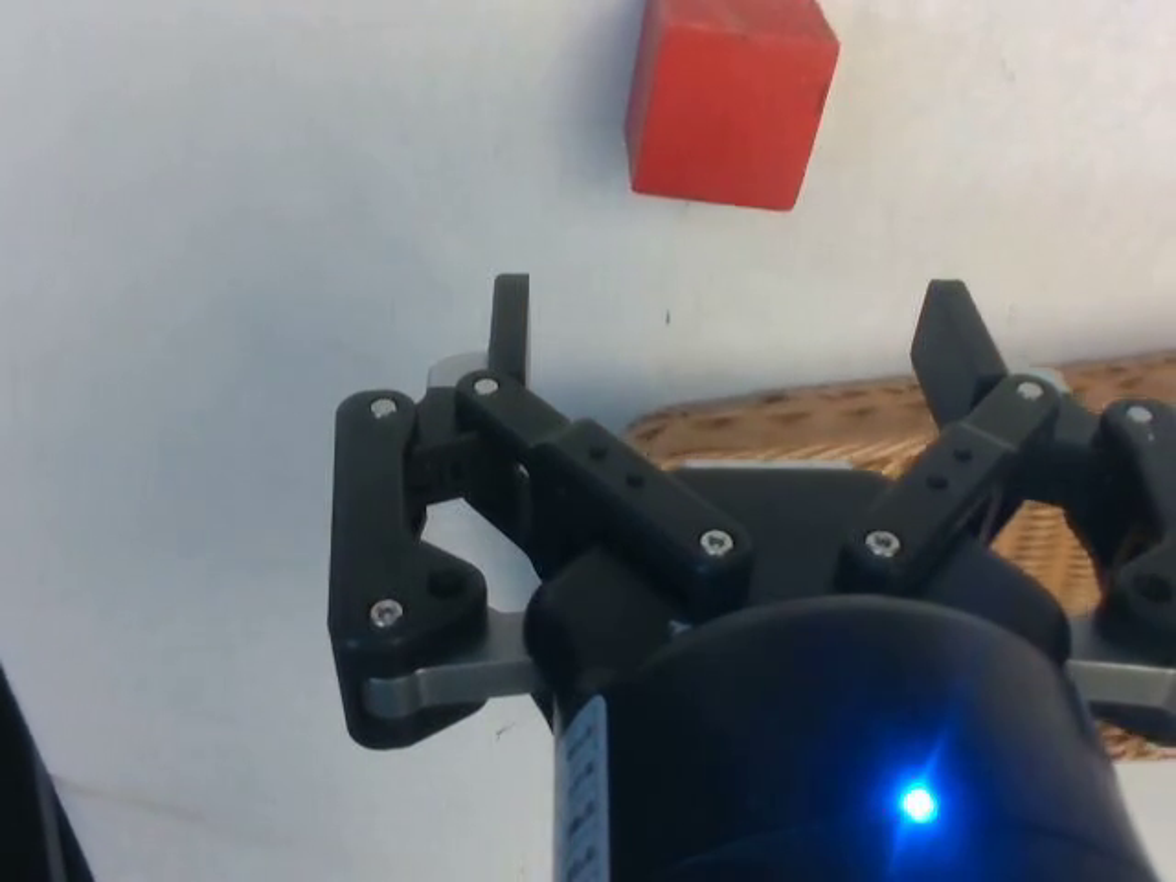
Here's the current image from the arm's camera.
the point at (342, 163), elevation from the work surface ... 0.0 centimetres
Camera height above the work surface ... 34.5 centimetres
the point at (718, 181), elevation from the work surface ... 4.7 centimetres
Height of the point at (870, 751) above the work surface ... 28.2 centimetres
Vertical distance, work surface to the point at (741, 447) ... 5.0 centimetres
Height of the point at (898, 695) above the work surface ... 27.5 centimetres
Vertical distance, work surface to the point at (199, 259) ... 0.0 centimetres
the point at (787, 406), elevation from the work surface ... 1.5 centimetres
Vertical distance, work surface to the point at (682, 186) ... 4.7 centimetres
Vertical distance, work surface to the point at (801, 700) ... 27.5 centimetres
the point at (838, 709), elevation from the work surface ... 27.7 centimetres
